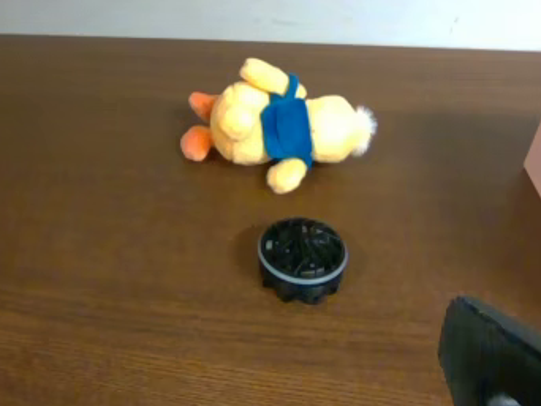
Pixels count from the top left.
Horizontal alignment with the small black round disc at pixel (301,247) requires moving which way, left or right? right
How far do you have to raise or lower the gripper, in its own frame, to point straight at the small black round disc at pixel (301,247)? 11.7 centimetres down
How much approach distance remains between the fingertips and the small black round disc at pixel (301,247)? 17.8 centimetres
